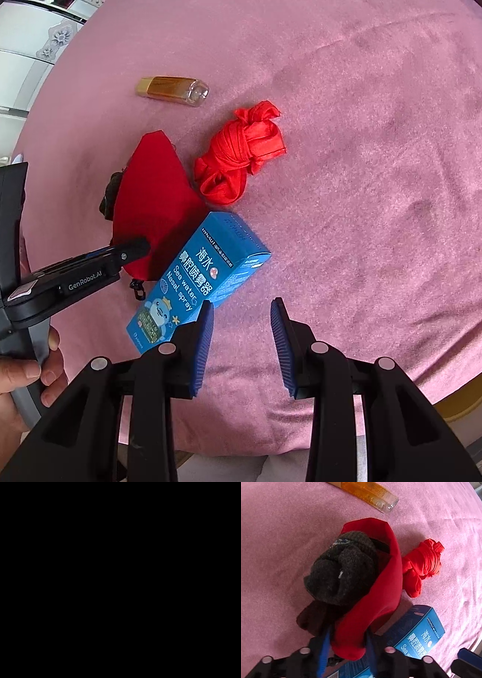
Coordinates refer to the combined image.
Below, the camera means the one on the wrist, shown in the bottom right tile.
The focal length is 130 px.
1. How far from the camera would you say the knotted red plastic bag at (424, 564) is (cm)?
14.8
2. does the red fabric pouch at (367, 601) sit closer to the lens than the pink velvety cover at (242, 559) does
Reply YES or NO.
YES
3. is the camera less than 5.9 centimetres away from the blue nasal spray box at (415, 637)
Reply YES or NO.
NO
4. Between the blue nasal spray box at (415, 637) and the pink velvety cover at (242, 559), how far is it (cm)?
25.6
